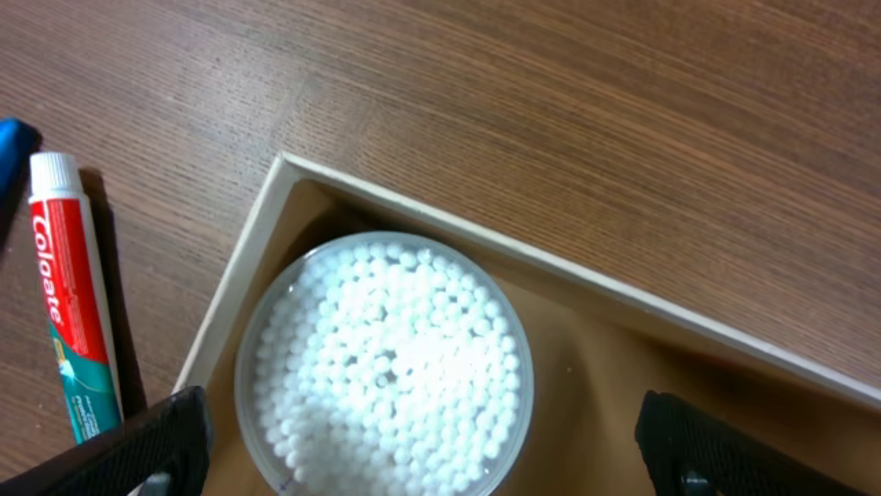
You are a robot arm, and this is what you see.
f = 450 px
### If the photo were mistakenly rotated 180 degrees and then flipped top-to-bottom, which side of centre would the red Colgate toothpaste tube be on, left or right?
right

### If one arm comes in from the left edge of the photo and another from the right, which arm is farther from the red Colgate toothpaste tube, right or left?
right

